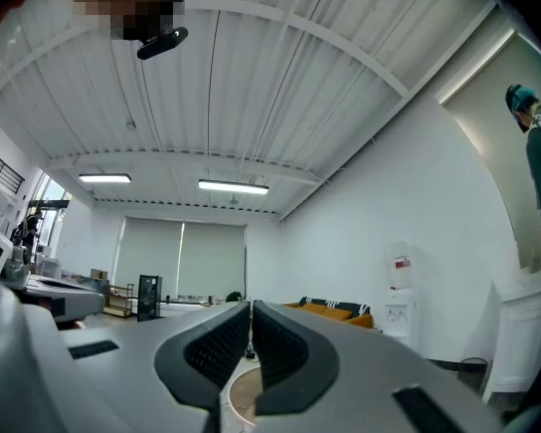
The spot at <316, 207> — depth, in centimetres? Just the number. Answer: 293.7
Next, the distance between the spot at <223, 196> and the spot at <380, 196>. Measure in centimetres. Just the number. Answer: 295.9
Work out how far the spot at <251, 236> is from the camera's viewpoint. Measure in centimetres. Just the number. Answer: 395.2
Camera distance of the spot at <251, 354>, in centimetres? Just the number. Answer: 142.1
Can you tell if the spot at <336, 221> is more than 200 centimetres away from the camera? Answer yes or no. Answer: yes
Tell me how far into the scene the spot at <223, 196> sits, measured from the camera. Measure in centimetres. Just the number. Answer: 334.0
